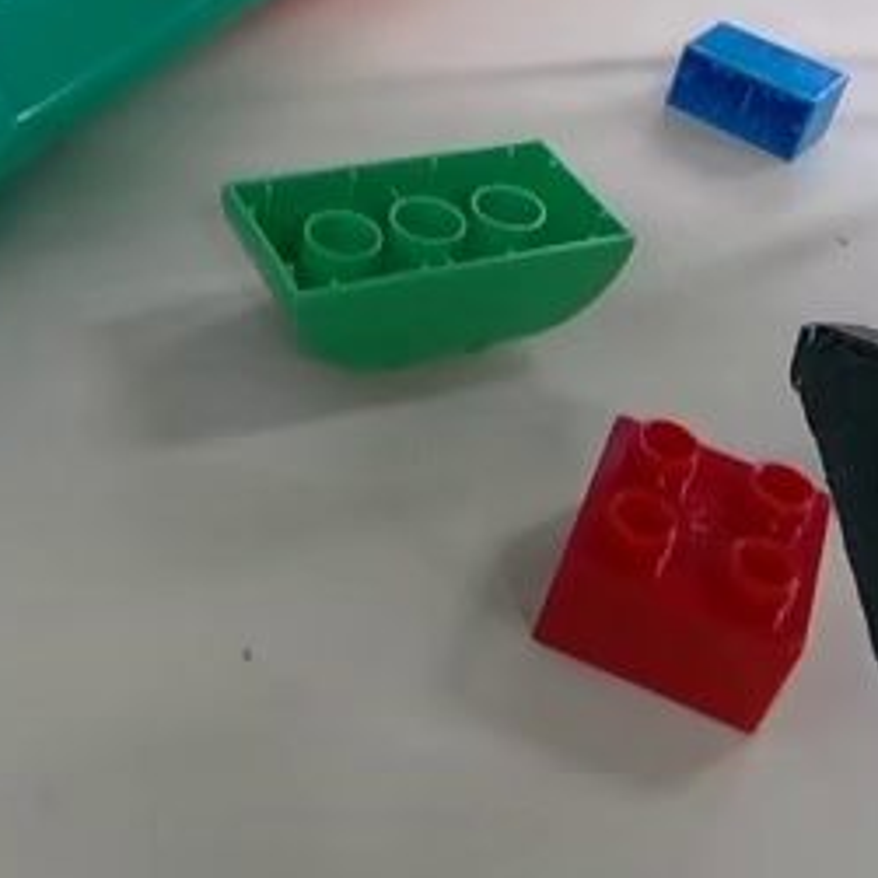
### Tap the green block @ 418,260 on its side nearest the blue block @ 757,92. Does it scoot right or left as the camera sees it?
left

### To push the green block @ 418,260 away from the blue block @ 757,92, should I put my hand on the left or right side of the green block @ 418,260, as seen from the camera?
right

